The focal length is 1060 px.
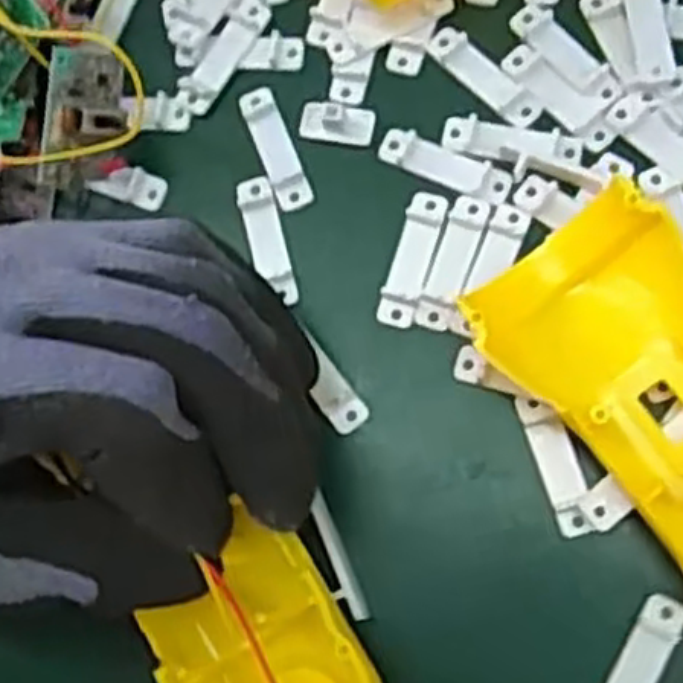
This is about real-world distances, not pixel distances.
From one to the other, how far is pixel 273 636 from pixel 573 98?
0.511ft

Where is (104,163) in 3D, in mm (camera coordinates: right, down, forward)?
(-65, -49, 289)

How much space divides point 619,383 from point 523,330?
26 mm

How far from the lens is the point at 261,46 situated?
0.296 m

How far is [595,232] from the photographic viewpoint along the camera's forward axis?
0.830 feet

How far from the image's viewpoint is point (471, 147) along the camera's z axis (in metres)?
0.280

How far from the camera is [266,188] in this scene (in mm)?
288

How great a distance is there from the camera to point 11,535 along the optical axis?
226 millimetres

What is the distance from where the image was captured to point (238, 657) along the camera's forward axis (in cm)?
24.3

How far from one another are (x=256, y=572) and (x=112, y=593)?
41 millimetres

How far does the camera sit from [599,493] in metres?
0.250

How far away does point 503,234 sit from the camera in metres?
0.275

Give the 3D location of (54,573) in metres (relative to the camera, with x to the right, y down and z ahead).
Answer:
(-0.059, 0.048, 0.223)

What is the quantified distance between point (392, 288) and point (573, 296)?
0.047m

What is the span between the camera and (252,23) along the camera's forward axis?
0.297 m

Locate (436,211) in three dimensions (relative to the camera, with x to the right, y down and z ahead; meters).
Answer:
(0.025, -0.035, 0.278)

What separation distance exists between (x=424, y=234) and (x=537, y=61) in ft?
0.184

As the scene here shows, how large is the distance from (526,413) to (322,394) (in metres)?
0.051
